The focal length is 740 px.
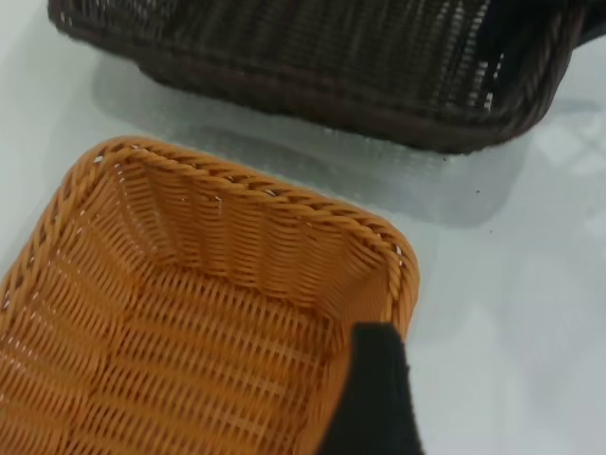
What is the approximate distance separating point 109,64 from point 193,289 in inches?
7.63

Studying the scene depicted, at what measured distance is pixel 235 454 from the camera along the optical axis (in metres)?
0.417

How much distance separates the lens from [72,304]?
41.0 centimetres

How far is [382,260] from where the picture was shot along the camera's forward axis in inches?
14.81

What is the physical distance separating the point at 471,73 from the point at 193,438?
1.003 feet

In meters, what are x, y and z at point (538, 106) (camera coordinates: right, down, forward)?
(0.122, -0.063, 0.391)

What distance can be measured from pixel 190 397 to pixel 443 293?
0.538 feet

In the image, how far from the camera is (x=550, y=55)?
400mm

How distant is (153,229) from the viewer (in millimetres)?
444

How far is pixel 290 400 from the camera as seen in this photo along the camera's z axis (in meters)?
0.429

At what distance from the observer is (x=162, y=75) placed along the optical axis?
19.59 inches

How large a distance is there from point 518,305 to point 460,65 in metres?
0.177

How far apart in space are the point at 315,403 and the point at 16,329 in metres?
0.165

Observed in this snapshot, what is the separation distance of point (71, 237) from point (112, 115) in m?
0.157

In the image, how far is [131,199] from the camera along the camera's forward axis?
421 mm

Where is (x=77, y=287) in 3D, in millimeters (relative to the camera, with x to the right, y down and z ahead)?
(-124, 33, 412)

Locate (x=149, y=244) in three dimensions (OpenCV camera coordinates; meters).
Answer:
(-0.094, 0.010, 0.456)

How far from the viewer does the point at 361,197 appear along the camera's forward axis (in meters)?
0.491
